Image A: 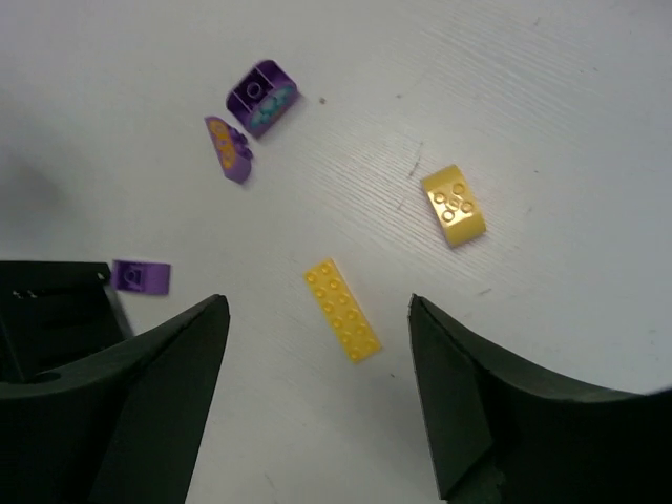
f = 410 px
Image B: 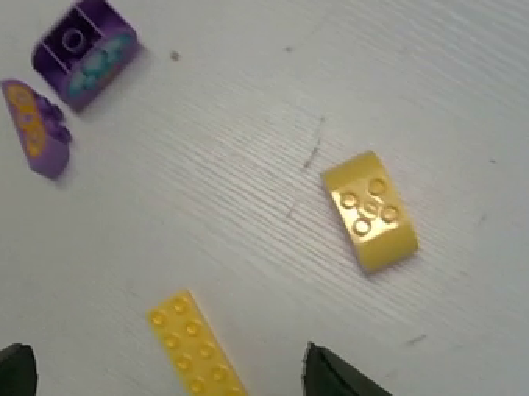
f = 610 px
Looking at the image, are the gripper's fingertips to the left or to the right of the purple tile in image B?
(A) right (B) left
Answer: A
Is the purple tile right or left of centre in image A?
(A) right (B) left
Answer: B
